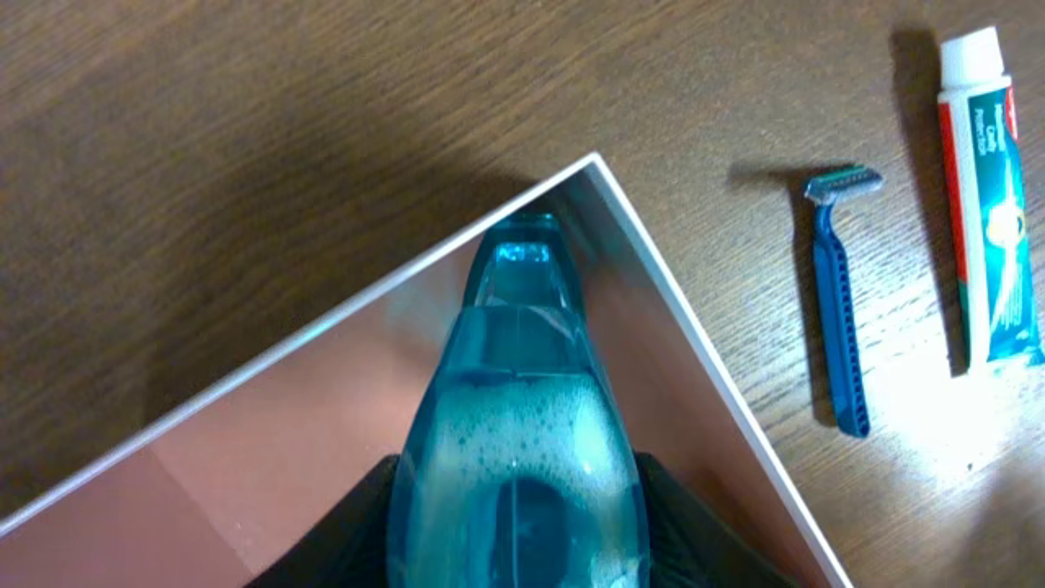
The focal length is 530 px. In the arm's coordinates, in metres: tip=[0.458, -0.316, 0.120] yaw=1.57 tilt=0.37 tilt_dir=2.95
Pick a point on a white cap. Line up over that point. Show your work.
White cap: pixel (970, 54)
Where the gripper would land: (499, 349)
Gap right in the image ≈ 0.175 m
Gap up in the image ≈ 0.116 m
Image right, in the arm's axes = (cos(yaw), sin(yaw)) = (cos(1.57), sin(1.57)) = (0.001, 1.000)
Image up, in the arm's axes = (-sin(yaw), cos(yaw)) = (-1.000, 0.001)
Move = gap right × image right + gap up × image up = 0.175 × (0.001, 1.000) + 0.116 × (-1.000, 0.001) = (-0.116, 0.175) m
Target = tip + move = (0.458, -0.316) + (-0.116, 0.175) = (0.342, -0.141) m
Length of the move = √((-0.116)² + 0.175²) = 0.210 m
Lined up already (within 0.02 m)? 0.210 ≥ 0.02, so no
